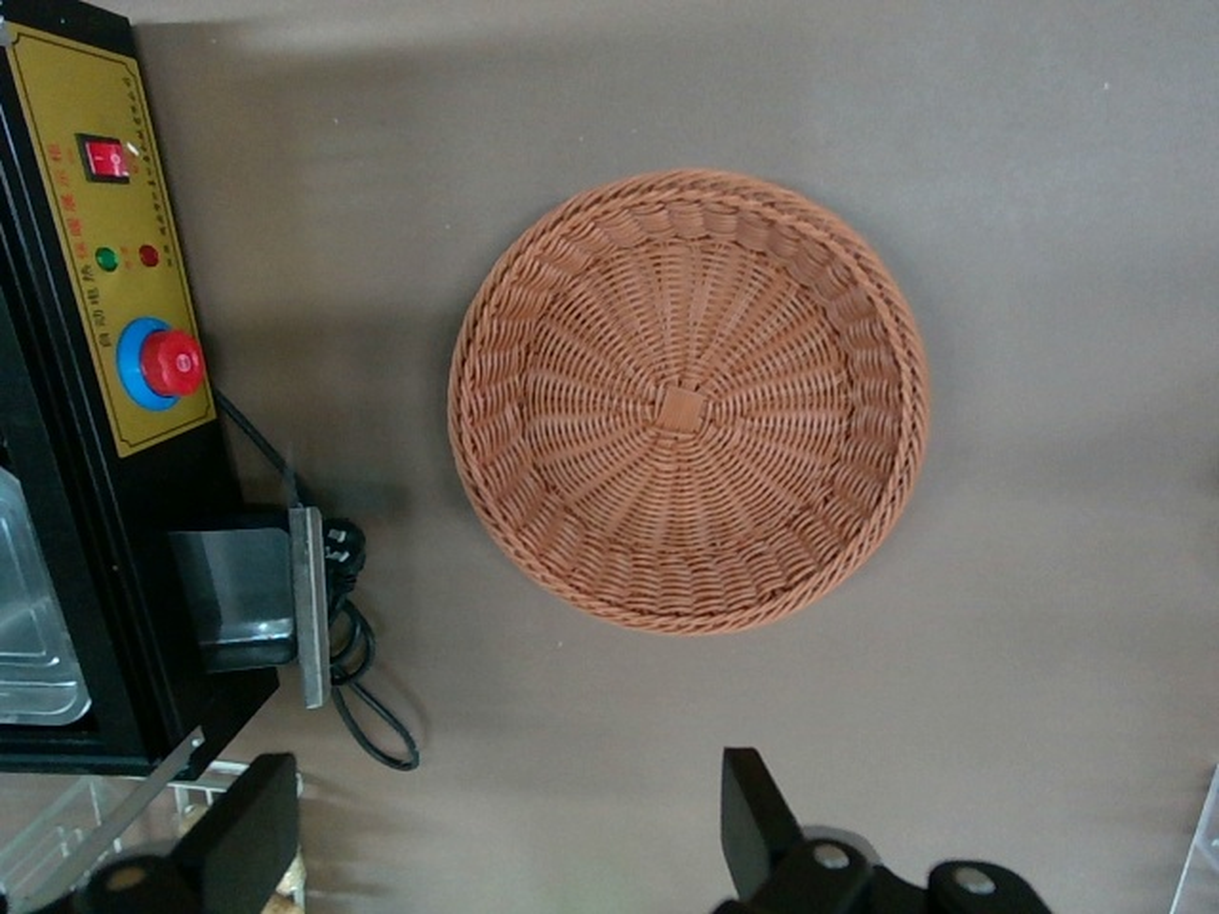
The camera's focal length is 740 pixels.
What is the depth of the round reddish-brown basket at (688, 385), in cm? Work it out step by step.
Actual span ≈ 29.0 cm
Opposite edges: (450, 401), (926, 401)
Span in pixels = 926 − 450 = 476 px
Distance from the camera = focal length × actual span / span in pixels = 740 × 29.0 / 476 = 45.1 cm
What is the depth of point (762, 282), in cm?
46.0
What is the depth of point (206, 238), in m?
0.506
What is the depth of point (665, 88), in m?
0.447
